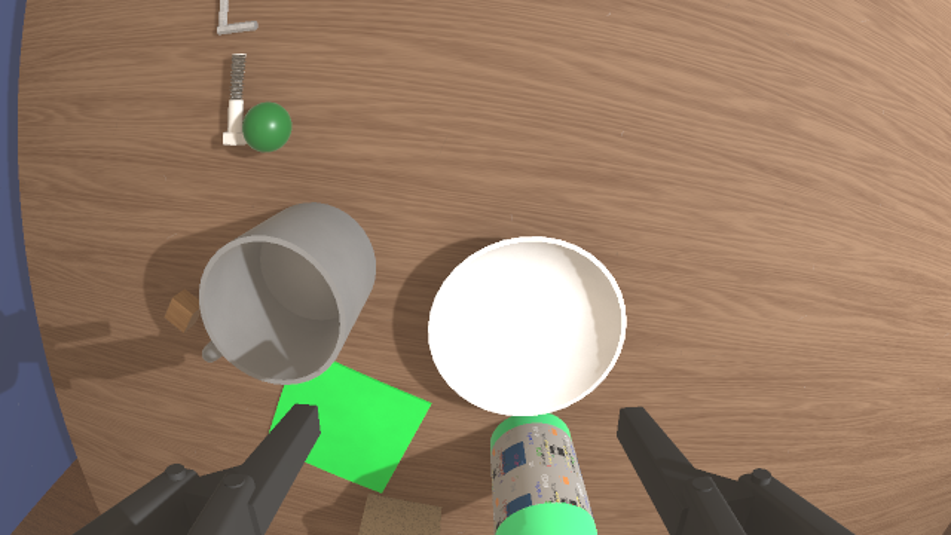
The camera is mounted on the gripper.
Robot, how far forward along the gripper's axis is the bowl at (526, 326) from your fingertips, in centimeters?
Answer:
19.1 centimeters
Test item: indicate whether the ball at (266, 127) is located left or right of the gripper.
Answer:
left
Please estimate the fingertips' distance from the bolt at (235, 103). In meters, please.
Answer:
0.248 meters
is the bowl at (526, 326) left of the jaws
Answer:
no
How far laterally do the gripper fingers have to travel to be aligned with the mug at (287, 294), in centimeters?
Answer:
left: 12.5 centimeters
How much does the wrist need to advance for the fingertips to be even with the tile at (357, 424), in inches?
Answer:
8.1 inches
